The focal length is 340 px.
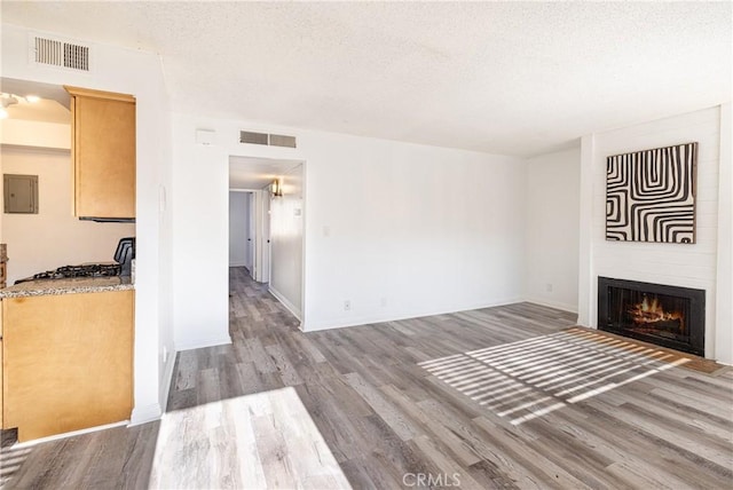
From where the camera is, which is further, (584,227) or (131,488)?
(584,227)

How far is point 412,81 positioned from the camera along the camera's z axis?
113 inches

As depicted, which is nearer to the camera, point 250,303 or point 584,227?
point 584,227

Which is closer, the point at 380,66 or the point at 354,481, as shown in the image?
the point at 354,481

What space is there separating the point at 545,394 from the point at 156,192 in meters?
3.35

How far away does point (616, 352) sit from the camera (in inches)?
147

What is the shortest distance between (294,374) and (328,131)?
294 cm

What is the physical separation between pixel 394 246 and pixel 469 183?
5.60 ft

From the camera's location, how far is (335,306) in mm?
4582

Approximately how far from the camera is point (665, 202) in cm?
385

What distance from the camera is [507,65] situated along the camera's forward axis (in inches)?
101

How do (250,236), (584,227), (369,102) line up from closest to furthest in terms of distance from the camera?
(369,102)
(584,227)
(250,236)

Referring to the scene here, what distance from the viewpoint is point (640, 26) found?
81.0 inches

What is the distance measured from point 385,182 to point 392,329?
2.02m

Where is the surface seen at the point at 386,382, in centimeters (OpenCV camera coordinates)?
(17, 119, 296)

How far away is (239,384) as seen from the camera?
9.57ft

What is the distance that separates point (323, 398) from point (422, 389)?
81cm

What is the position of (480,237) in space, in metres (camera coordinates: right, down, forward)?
(1.89, -0.12, 5.68)

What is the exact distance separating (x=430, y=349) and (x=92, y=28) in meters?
3.83

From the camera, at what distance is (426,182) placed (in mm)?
5152

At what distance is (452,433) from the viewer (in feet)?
7.33

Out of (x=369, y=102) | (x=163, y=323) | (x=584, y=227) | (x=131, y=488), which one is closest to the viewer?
(x=131, y=488)

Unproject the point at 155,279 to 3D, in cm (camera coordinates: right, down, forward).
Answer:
(-147, 24, 237)
